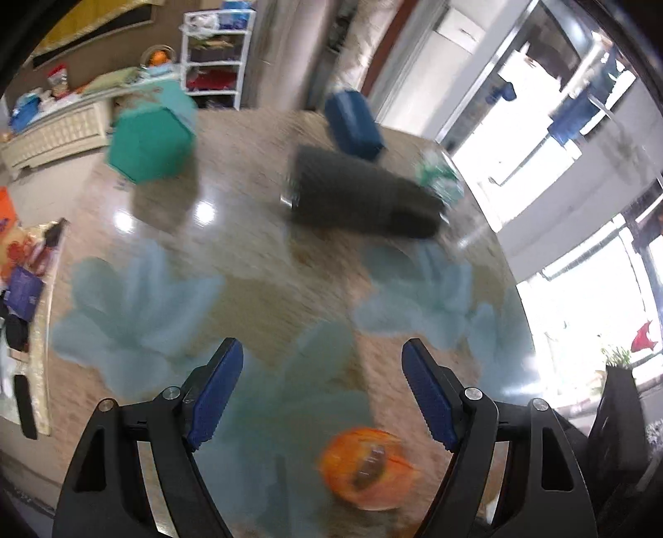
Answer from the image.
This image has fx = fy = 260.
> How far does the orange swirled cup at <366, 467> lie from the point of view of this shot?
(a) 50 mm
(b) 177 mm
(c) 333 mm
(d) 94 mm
(b)
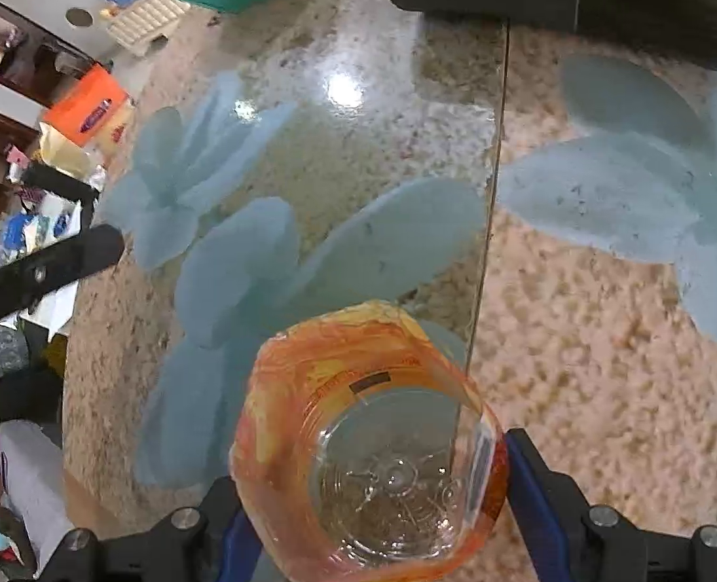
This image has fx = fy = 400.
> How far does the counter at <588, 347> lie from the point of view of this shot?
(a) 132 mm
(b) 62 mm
(a)
